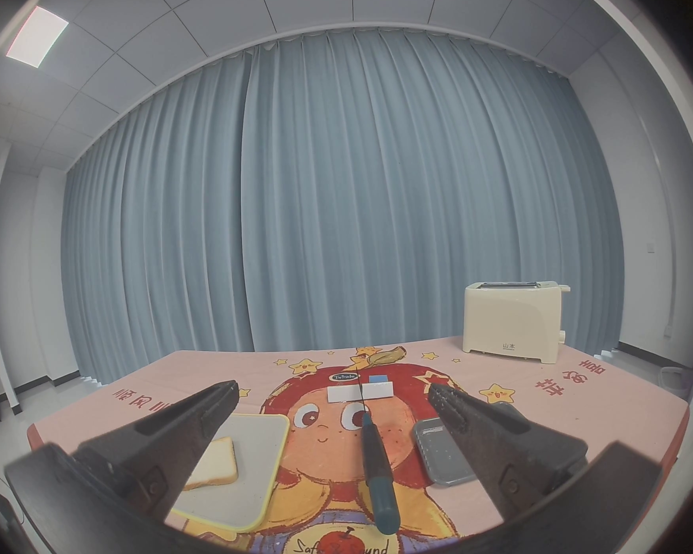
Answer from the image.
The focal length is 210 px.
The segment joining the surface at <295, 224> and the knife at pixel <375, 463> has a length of 1082 mm.
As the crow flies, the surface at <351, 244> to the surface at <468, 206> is 690 mm.
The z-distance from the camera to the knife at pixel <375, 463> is 139 mm.
